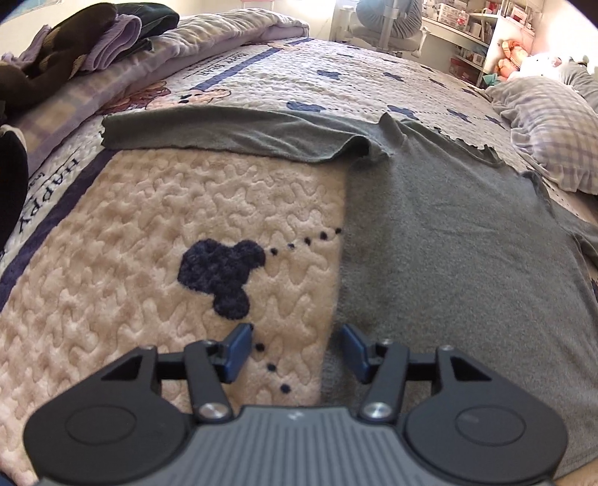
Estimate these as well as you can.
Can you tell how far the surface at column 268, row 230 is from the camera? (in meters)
0.211
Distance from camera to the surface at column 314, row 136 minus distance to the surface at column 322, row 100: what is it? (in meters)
-0.115
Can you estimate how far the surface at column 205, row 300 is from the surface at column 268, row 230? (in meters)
0.073
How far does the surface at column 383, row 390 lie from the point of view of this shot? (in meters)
0.068
